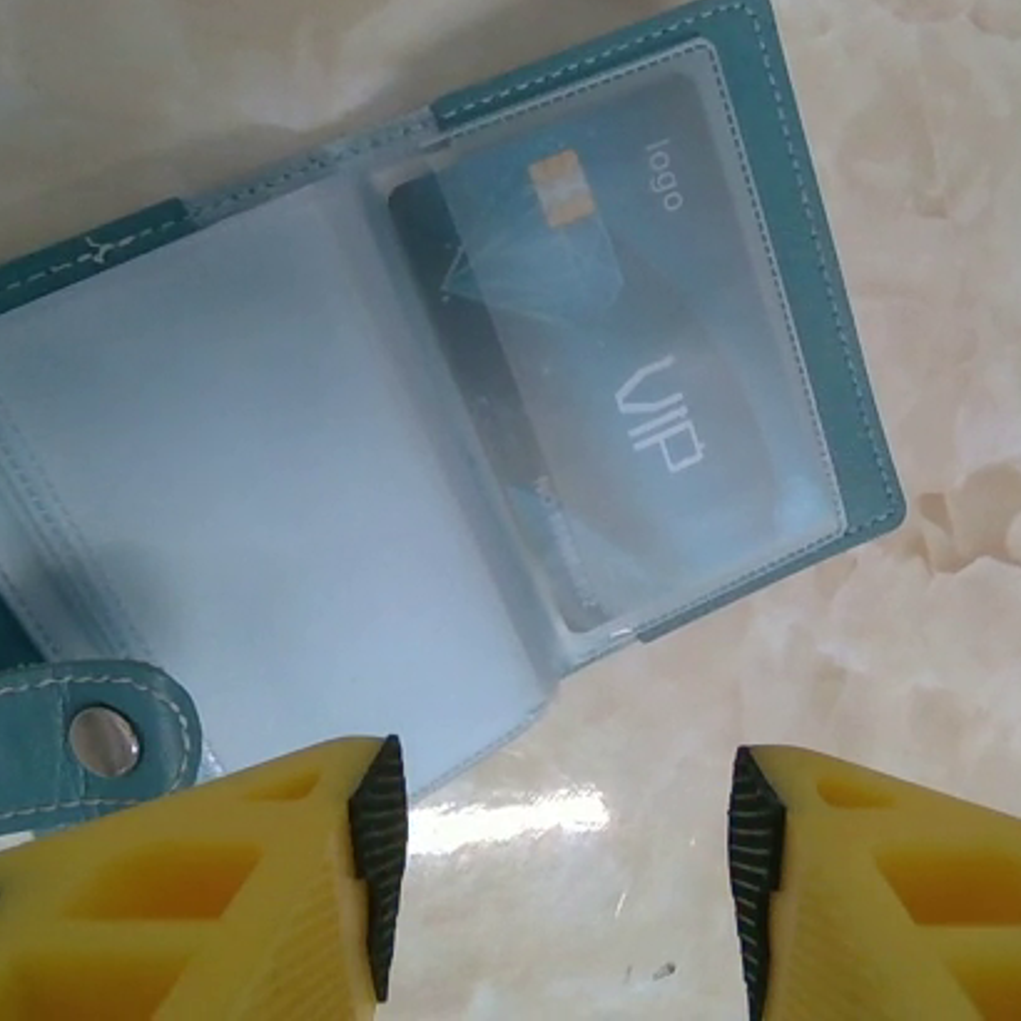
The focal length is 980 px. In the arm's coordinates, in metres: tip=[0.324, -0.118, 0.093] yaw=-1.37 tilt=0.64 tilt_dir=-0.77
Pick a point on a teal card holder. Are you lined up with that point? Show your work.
Teal card holder: at (509, 235)
Where the gripper would land, going straight down: (341, 612)
Offset right in the image ≈ 0.029 m
Offset up in the image ≈ 0.058 m
Image right, in the arm's axes = (cos(yaw), sin(yaw)) = (cos(-1.37), sin(-1.37)) = (0.199, -0.980)
Image up, in the arm's axes = (-sin(yaw), cos(yaw)) = (0.980, 0.199)
Move = offset right × image right + offset up × image up = 0.029 × (0.199, -0.980) + 0.058 × (0.980, 0.199) = (0.063, -0.017) m
Goal = tip + move = (0.324, -0.118) + (0.063, -0.017) = (0.387, -0.135) m
Length of the move = √(0.063² + (-0.017)²) = 0.065 m
Lined up (within 0.02 m)? 0.065 ≥ 0.02, so no
